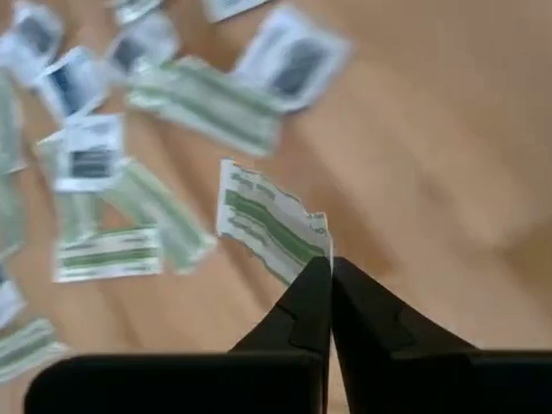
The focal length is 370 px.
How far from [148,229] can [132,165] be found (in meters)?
0.05

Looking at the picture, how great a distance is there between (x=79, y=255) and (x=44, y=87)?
0.430 feet

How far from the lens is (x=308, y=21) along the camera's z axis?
22.7 centimetres

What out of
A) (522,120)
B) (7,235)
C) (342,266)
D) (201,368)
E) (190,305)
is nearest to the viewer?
(201,368)

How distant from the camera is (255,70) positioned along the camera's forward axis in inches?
9.26

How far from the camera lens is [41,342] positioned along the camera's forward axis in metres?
0.29

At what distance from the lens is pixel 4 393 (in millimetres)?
305

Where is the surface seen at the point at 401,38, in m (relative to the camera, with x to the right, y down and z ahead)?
(0.073, -0.097, 0.210)

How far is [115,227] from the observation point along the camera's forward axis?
27.2 cm

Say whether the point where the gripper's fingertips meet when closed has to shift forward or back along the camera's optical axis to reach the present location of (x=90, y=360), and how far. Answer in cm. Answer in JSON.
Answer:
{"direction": "back", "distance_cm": 7.2}

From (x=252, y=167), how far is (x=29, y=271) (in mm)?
200

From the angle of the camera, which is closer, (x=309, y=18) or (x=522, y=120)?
(x=522, y=120)

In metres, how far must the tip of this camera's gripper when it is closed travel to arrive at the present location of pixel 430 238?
0.12

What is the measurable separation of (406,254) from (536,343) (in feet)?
0.26

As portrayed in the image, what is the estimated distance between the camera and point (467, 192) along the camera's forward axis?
198 mm

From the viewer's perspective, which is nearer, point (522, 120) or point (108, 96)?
point (522, 120)

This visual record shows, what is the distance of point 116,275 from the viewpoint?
27.1cm

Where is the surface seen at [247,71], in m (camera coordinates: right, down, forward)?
(-0.017, -0.085, 0.237)

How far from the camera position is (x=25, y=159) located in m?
0.30

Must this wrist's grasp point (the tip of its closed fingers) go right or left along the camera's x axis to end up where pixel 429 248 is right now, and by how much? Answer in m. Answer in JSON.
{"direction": "right", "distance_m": 0.069}

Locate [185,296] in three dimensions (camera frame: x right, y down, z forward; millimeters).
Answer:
(-60, 60, 254)

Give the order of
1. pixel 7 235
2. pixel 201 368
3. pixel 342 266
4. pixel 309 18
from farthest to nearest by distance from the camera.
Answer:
pixel 7 235
pixel 309 18
pixel 342 266
pixel 201 368

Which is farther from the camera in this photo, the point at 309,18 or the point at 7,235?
the point at 7,235

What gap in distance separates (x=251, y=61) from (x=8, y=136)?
0.685ft

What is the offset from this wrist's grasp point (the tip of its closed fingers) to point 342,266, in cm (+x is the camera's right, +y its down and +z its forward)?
(0.0, -0.3, -1.2)

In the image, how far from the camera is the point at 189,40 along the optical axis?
0.834 feet

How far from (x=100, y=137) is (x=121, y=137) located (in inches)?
0.68
